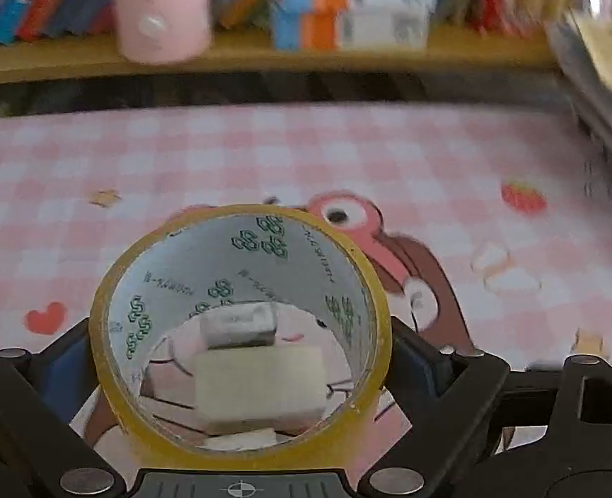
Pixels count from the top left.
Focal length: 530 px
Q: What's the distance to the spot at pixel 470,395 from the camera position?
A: 0.085 metres
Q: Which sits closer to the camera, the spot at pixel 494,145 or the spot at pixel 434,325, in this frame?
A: the spot at pixel 434,325
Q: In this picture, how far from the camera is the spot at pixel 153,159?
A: 0.386 metres
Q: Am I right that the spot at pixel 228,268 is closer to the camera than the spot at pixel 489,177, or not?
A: yes
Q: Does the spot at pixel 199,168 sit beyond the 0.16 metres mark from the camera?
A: yes
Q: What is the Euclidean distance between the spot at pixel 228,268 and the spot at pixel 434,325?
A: 0.156 metres
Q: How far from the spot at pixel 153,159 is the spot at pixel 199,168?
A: 0.039 metres
